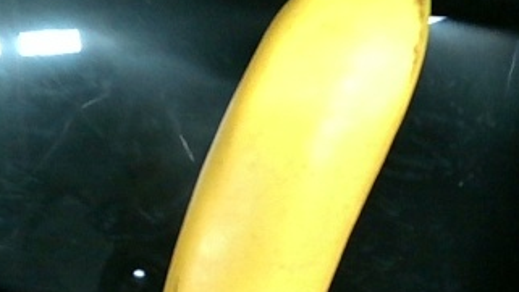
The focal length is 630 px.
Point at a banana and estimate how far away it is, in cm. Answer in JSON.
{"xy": [312, 118], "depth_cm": 12.6}
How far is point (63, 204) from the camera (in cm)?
21.8
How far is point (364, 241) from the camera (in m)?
0.217
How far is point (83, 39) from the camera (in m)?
0.210
